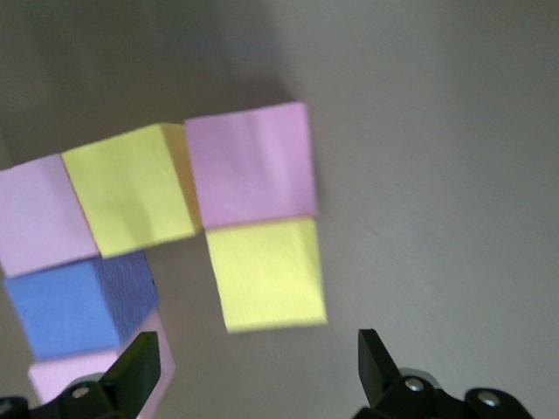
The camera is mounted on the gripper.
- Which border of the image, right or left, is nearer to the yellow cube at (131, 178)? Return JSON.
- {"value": "left"}
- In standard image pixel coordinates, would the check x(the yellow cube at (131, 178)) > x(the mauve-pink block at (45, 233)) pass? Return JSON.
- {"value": "yes"}
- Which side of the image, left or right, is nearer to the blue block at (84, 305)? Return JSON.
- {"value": "left"}
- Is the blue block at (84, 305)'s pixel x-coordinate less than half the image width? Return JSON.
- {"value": "yes"}
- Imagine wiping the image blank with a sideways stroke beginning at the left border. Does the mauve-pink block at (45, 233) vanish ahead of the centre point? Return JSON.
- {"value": "yes"}
